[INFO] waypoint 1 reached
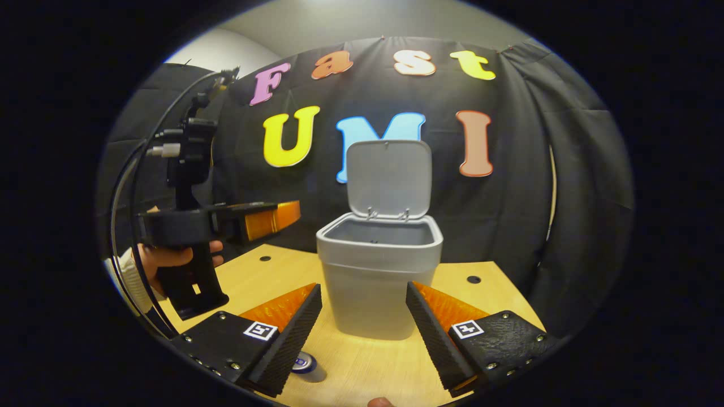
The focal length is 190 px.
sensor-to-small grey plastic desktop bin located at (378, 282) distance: 253 mm.
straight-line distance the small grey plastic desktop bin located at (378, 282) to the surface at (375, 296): 36 mm.
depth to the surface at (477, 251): 640 mm.
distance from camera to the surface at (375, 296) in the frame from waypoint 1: 263 mm.
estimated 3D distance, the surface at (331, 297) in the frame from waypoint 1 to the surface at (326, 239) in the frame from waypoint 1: 139 mm.
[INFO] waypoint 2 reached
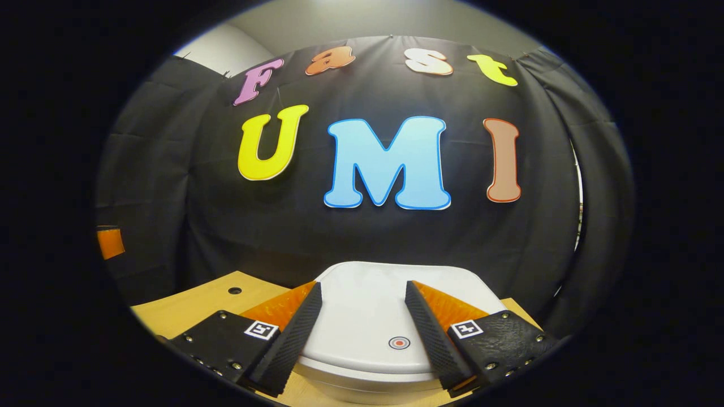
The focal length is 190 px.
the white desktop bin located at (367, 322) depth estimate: 114 mm.
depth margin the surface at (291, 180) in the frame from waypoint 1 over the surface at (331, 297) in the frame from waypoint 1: 435 mm.
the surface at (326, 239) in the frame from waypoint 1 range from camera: 267 mm.
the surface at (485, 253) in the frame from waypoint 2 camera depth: 440 mm.
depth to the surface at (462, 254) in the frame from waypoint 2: 452 mm.
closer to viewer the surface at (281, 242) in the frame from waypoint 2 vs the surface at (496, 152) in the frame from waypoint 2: The surface at (496, 152) in the frame from waypoint 2.
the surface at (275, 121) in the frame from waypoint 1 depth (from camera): 706 mm.
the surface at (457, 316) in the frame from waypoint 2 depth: 79 mm.
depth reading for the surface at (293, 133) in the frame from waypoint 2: 512 mm.
